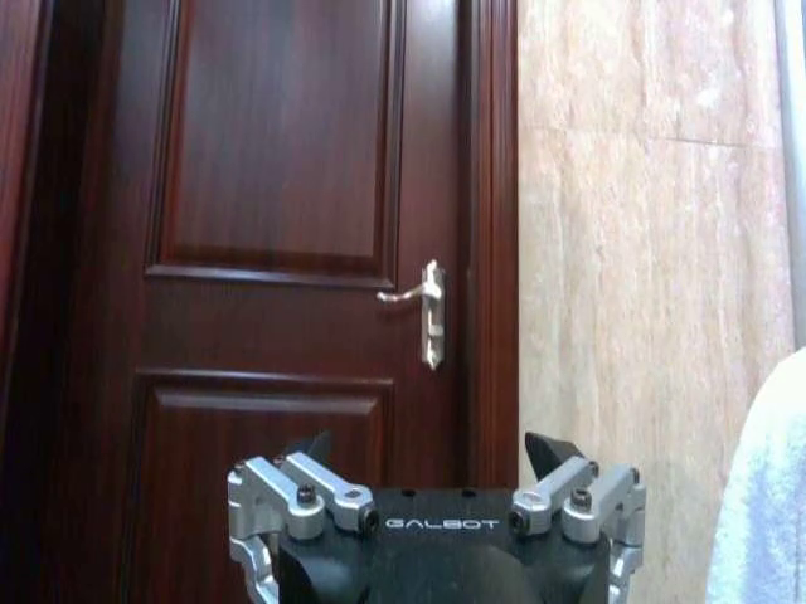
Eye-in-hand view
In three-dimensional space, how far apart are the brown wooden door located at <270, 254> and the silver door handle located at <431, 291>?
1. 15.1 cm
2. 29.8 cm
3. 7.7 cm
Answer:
2.
